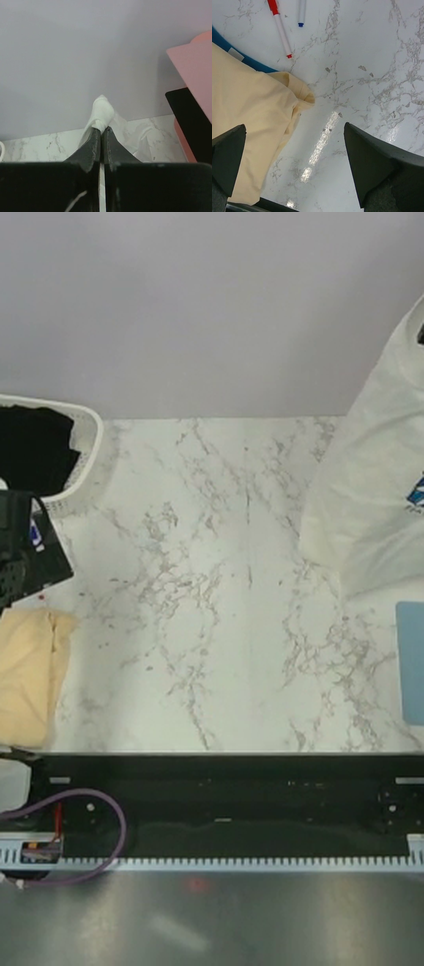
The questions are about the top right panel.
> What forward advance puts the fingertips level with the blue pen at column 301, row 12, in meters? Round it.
About 0.21 m along the axis.
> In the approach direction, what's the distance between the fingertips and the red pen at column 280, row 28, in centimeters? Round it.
Around 20 cm forward.
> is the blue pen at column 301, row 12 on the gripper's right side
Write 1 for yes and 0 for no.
1
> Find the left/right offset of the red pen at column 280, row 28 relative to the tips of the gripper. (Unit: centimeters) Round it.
My estimate is 2 cm left.
